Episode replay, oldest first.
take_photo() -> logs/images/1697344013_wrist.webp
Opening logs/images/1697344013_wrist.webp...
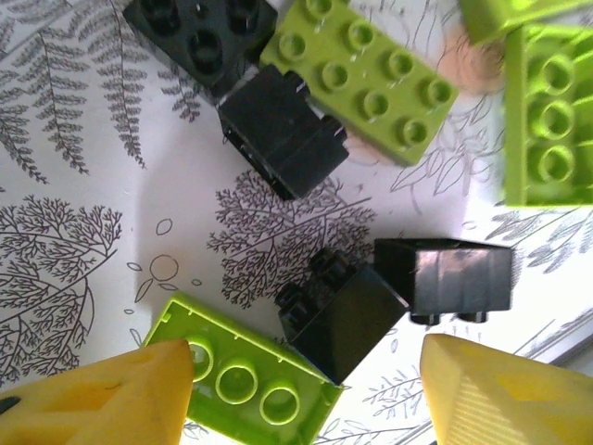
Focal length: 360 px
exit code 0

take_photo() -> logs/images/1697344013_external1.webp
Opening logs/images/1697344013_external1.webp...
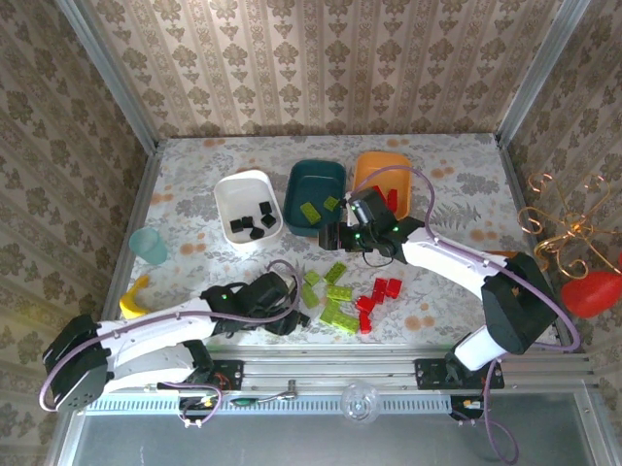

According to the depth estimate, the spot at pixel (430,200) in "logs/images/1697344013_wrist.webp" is 5.3 in from the camera.
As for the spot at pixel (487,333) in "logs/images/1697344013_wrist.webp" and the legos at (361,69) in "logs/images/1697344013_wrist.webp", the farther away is the spot at pixel (487,333) in "logs/images/1697344013_wrist.webp".
